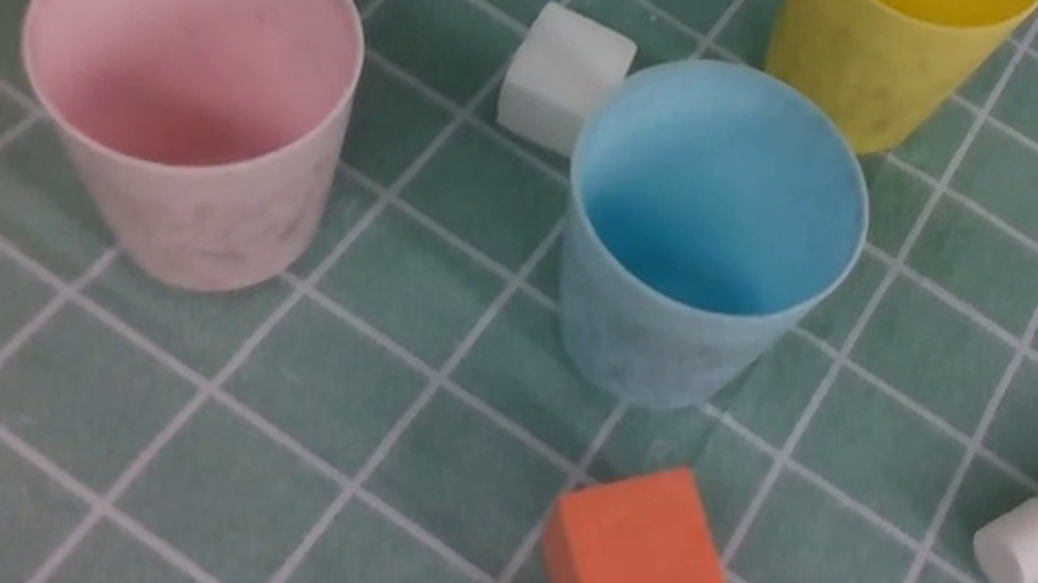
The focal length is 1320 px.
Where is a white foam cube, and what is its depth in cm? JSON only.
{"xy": [572, 60], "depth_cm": 43.6}
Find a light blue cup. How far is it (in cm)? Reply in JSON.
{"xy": [720, 196], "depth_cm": 40.9}
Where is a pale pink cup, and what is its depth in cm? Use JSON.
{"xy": [196, 42], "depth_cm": 37.6}
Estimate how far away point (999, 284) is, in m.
0.477
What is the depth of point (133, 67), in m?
0.370
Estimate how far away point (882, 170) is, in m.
0.490
